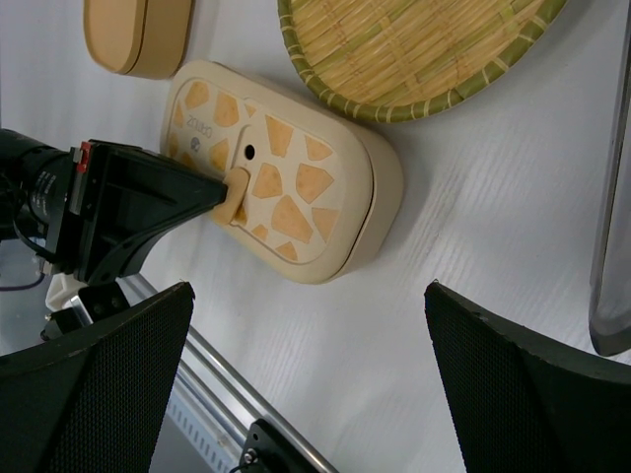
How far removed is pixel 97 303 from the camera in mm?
298

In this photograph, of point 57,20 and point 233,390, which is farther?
point 57,20

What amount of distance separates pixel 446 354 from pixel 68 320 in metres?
0.28

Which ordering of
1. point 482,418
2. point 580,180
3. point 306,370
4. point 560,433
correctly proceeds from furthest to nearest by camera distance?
point 306,370 → point 580,180 → point 482,418 → point 560,433

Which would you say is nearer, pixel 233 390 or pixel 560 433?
pixel 560 433

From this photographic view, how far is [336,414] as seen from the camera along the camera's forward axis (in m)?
0.30

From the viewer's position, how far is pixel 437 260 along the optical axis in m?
0.23

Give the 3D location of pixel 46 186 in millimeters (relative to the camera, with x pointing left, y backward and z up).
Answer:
(187, -266, 37)

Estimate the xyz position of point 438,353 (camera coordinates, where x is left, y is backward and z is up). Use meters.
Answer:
(-0.043, -0.136, -0.040)

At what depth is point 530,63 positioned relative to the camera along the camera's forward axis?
0.19 meters

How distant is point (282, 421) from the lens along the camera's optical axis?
1.130ft

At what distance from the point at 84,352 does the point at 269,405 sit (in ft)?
0.98

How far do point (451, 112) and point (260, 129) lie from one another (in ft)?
0.37

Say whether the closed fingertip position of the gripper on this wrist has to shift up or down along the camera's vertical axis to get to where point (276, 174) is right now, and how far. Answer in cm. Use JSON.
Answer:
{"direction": "up", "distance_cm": 6.0}

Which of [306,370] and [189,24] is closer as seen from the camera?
[306,370]

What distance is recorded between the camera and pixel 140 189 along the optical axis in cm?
26.1

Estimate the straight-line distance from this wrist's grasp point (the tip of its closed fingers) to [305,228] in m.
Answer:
0.08

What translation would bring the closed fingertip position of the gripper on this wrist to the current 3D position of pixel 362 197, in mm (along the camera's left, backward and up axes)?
(-29, -56, 42)

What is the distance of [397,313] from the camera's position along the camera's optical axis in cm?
25.7

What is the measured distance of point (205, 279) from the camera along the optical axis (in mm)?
384

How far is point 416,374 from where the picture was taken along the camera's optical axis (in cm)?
25.5

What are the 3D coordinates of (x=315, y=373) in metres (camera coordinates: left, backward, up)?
(0.000, -0.311, -0.108)

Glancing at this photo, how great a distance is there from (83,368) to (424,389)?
0.22 metres

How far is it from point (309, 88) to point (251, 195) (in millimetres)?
78

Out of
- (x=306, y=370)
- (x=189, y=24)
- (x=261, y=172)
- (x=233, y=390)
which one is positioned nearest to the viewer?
(x=261, y=172)

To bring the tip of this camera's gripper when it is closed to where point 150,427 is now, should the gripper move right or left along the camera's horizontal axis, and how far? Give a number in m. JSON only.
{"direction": "left", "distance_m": 0.045}

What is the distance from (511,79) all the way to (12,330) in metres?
0.91
